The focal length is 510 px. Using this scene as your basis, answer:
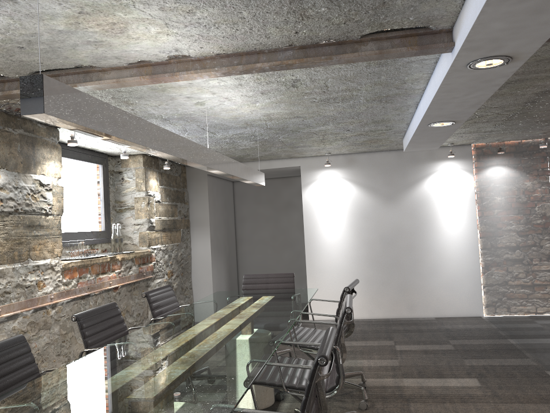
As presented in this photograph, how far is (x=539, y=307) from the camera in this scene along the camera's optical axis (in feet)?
13.8

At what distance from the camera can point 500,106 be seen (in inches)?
166

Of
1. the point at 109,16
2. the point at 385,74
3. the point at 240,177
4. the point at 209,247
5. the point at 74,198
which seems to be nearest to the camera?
the point at 109,16

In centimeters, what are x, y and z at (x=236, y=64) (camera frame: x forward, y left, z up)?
(259, 20, 72)

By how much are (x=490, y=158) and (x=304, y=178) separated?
232 centimetres

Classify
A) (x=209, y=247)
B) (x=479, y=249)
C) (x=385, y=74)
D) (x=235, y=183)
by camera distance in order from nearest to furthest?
(x=385, y=74)
(x=479, y=249)
(x=209, y=247)
(x=235, y=183)

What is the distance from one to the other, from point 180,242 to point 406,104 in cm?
373

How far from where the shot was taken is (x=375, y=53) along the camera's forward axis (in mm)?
2425

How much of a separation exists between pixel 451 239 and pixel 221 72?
471 centimetres

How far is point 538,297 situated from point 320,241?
117 inches

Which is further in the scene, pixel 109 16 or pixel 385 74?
pixel 385 74

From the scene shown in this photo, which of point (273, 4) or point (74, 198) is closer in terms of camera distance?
point (273, 4)

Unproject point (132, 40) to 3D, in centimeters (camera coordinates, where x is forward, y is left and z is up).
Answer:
(232, 64, 75)

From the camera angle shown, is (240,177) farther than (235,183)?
No

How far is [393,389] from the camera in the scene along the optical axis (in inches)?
151

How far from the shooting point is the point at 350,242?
6646mm

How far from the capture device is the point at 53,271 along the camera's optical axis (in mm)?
3951

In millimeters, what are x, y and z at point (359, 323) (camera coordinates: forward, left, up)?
(6308, -1041, -1446)

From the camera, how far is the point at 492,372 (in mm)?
4095

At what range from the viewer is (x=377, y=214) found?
6.60 metres

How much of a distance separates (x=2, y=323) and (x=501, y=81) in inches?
136

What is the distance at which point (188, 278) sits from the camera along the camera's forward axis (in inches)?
271

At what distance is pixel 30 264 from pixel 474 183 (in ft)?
16.7
